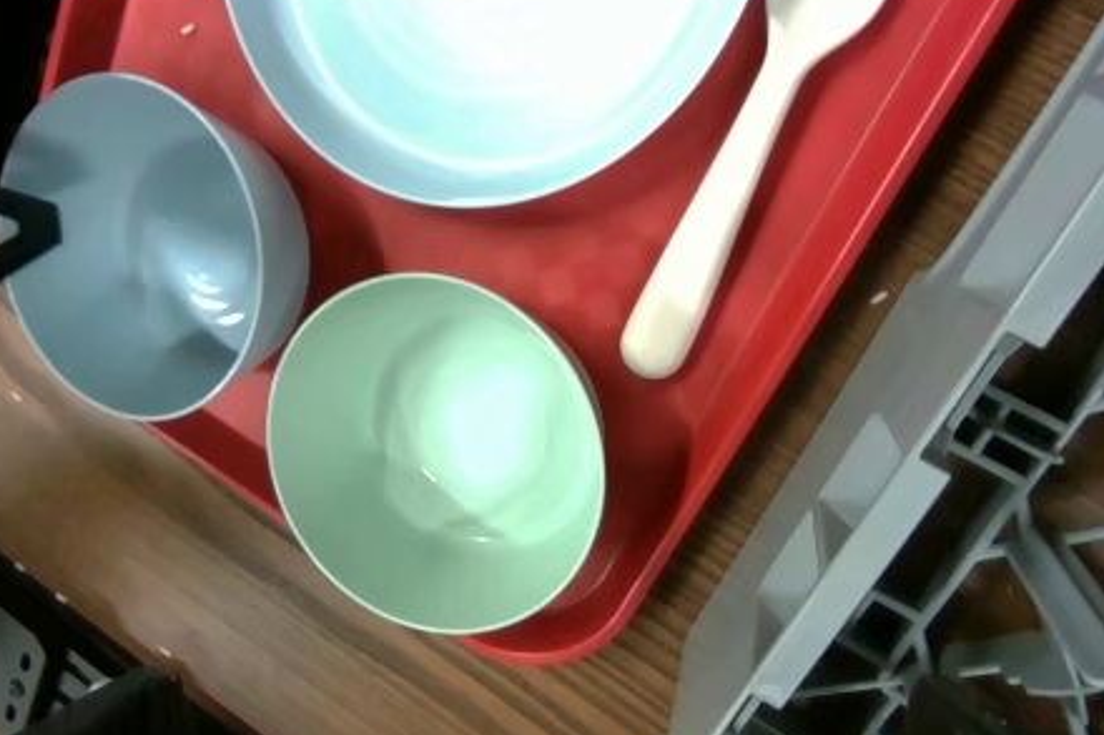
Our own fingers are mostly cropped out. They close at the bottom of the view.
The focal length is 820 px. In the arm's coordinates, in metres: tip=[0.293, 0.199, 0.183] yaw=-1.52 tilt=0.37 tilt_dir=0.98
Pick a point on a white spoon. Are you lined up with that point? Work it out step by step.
White spoon: pixel (733, 191)
Spot straight below the gripper: (707, 403)
Gap right in the image ~ 0.006 m
Gap up in the image ~ 0.068 m
Image right, in the arm's axes = (cos(yaw), sin(yaw)) = (cos(-1.52), sin(-1.52)) = (0.051, -0.999)
Image up, in the arm's axes = (-sin(yaw), cos(yaw)) = (0.999, 0.051)
Move = gap right * image right + gap up * image up = 0.006 * (0.051, -0.999) + 0.068 * (0.999, 0.051) = (0.068, -0.003) m
New position = tip + move = (0.293, 0.199) + (0.068, -0.003) = (0.361, 0.196) m
Distance to move = sqrt(0.068**2 + (-0.003)**2) = 0.068 m
Lined up (within 0.02 m)? 0.068 >= 0.02, so no
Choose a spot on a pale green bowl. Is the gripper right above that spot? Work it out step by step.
Pale green bowl: pixel (440, 452)
Spot straight below the gripper: (707, 403)
Gap right in the image ~ -0.097 m
Gap up in the image ~ -0.026 m
Image right, in the arm's axes = (cos(yaw), sin(yaw)) = (cos(-1.52), sin(-1.52)) = (0.051, -0.999)
Image up, in the arm's axes = (-sin(yaw), cos(yaw)) = (0.999, 0.051)
Move = gap right * image right + gap up * image up = -0.097 * (0.051, -0.999) + (-0.026) * (0.999, 0.051) = (-0.031, 0.096) m
New position = tip + move = (0.293, 0.199) + (-0.031, 0.096) = (0.262, 0.295) m
Distance to move = sqrt((-0.031)**2 + 0.096**2) = 0.101 m
Lined up (within 0.02 m)? 0.101 >= 0.02, so no
